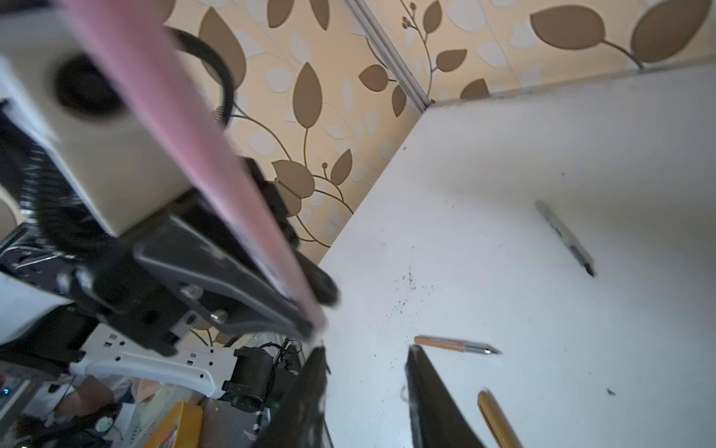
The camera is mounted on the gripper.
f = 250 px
[request] side-to-side offset of the brown pen located at <453, 344> from fingertips
Answer in centimetres.
[reply] Right: 12.3 centimeters.
[request] How far apart sideways are the gripper tips and the brown cap located at <498, 420>, and in what direction, in centimetres?
[reply] Right: 14.6 centimeters.
[request] so is the pale green pen located at <565, 237> left of the tool tip or what
Answer yes or no.
[reply] No.
[request] Estimate the camera's range to the pale green pen located at <565, 237>. Answer in centimetres.
[reply] Approx. 32.8 centimeters.
[request] Going by the picture from the wrist, should the gripper shift up or shift down to point at the brown cap located at <498, 420>?
[reply] Down.
